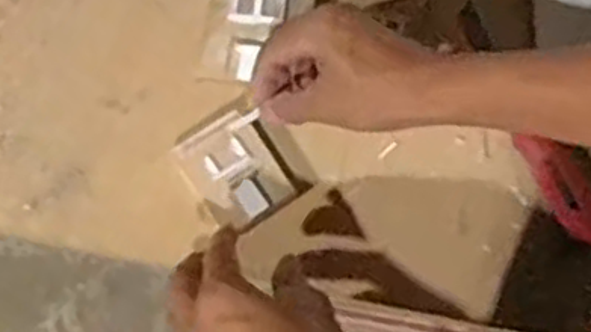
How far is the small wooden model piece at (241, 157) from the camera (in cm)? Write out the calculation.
Opposite edges: (204, 121), (268, 215)
Physical span ~ 8.1 cm
Span in pixels = sqrt((268 - 204)**2 + (215 - 121)**2) = 114 px
Focal length ~ 930 px
Depth = focal length * physical span / span in pixels = 930 * 8.1 / 114 = 66.1 cm
